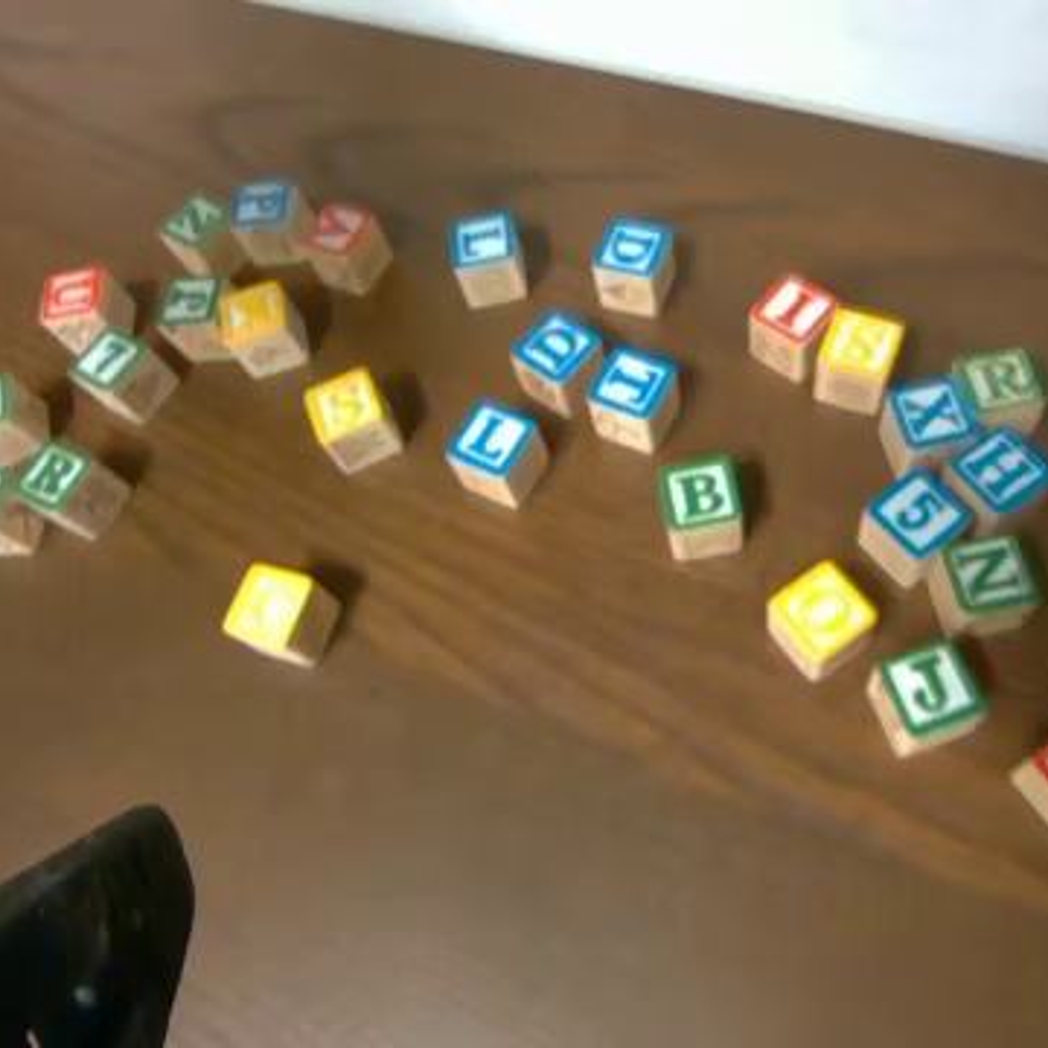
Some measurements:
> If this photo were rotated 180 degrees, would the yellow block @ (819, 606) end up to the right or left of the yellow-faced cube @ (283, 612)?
left
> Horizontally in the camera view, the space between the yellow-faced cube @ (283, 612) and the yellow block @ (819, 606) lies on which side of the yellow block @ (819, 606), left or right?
left
